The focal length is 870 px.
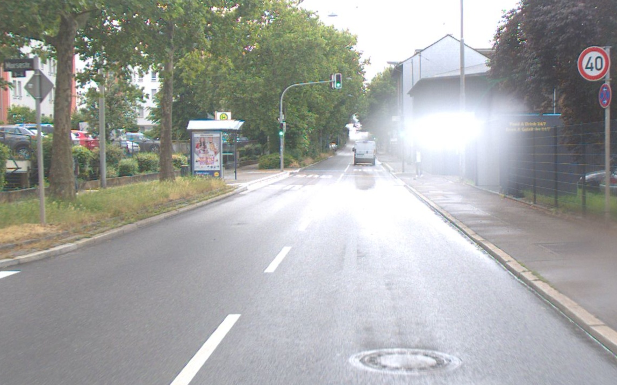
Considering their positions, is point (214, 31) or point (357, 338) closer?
point (357, 338)

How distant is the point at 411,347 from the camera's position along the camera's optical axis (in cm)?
699

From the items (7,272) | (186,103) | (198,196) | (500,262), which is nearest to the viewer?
(7,272)

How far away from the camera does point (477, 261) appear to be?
12265 mm

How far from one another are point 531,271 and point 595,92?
27.6 feet

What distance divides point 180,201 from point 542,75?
34.5 feet

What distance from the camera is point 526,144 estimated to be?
23676mm

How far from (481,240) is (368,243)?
6.42ft

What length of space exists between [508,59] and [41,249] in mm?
11911

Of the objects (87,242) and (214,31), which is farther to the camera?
(214,31)

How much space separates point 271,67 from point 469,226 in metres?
53.6

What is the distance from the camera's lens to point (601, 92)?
695 inches

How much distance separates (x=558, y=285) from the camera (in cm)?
958

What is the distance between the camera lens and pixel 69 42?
19200 millimetres

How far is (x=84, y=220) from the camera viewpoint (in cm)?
1635

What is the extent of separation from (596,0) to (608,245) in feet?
16.2

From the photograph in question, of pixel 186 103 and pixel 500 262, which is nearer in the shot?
pixel 500 262

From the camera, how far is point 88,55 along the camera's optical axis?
2318 cm

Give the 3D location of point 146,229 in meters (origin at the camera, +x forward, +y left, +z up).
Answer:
(17.57, 3.18, -0.68)

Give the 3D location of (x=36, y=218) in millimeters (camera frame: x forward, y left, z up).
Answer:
(15751, 4766, -422)

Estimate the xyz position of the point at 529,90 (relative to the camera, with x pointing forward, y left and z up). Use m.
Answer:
(22.06, -5.71, 2.52)

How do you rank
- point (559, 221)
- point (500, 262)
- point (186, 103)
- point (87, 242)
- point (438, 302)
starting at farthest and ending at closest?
point (186, 103)
point (559, 221)
point (87, 242)
point (500, 262)
point (438, 302)

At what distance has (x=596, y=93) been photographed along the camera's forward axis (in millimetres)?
17813
